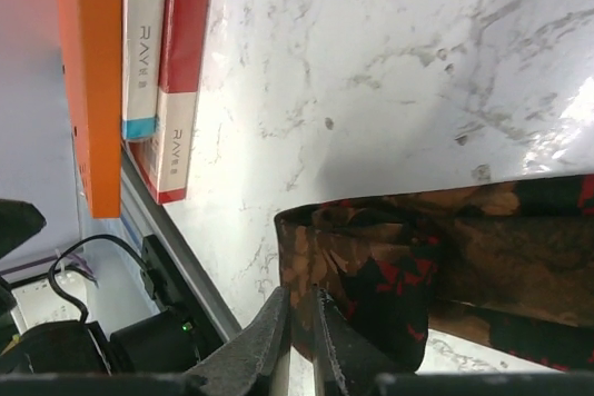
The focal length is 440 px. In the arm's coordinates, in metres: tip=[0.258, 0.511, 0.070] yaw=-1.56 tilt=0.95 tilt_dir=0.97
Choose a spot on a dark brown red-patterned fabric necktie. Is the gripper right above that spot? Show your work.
Dark brown red-patterned fabric necktie: pixel (542, 270)
Where the gripper would land: (318, 288)
Error right in the image: about 0.060 m
Error up in the image: about 0.019 m
Image right, in the arm's axes = (cos(yaw), sin(yaw)) = (cos(-1.56), sin(-1.56)) = (0.011, -1.000)
Image up, in the arm's axes = (-sin(yaw), cos(yaw)) = (1.000, 0.011)
Move = error right * image right + error up * image up = 0.060 * (0.011, -1.000) + 0.019 * (1.000, 0.011) = (0.020, -0.060) m
New position = tip + move = (0.258, 0.511) + (0.020, -0.060) = (0.278, 0.451) m
Distance to move = sqrt(0.020^2 + (-0.060)^2) = 0.063 m
Lined up (within 0.02 m)? 0.063 >= 0.02, so no
